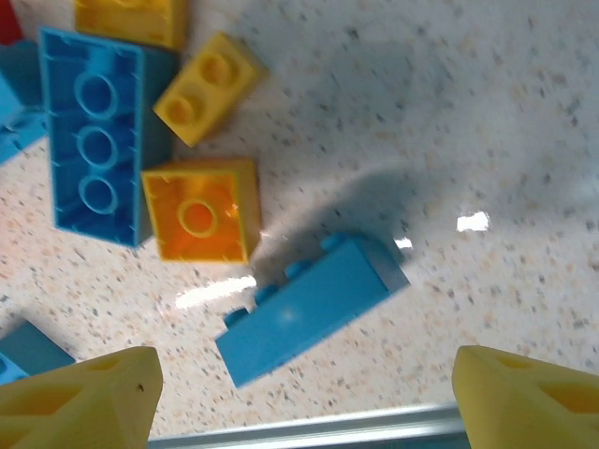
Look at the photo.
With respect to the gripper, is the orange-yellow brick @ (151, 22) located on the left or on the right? Left
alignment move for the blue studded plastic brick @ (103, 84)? 6.3 centimetres left, 6.2 centimetres up
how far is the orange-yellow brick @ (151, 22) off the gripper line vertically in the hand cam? 7.9 centimetres up
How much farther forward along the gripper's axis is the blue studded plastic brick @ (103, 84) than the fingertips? About 5.3 centimetres
